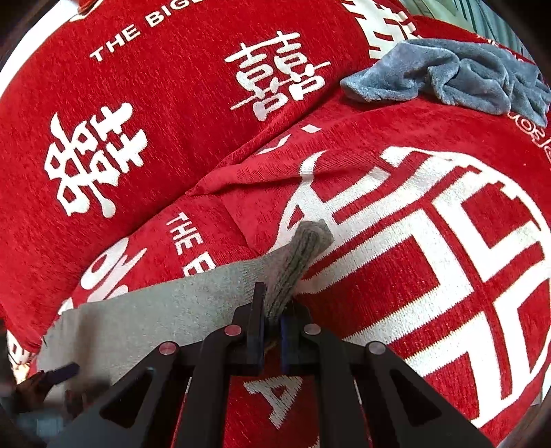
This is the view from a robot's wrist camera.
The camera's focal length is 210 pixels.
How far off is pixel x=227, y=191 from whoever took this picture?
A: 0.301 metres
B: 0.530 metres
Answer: A
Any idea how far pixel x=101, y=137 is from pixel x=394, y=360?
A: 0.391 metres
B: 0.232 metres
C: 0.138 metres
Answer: A
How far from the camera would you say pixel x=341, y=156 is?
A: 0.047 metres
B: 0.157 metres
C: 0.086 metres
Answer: B
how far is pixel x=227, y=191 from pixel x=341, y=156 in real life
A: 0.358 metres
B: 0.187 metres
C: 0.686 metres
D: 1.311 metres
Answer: B
